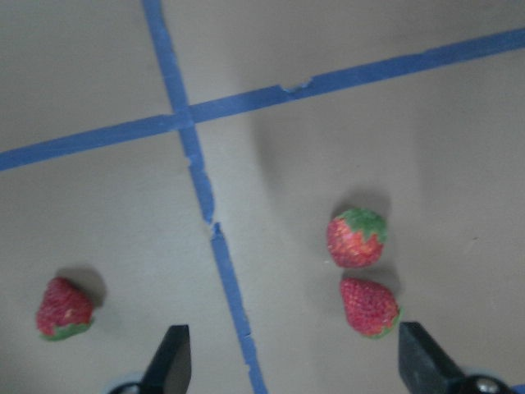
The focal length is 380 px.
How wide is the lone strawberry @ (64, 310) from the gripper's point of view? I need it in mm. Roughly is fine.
31 millimeters or so.
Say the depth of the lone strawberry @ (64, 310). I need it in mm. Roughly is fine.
About 219 millimeters.
